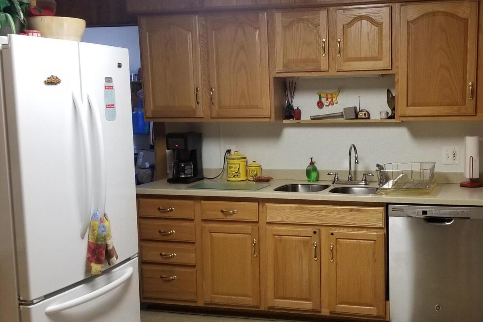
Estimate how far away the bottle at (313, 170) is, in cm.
441.5
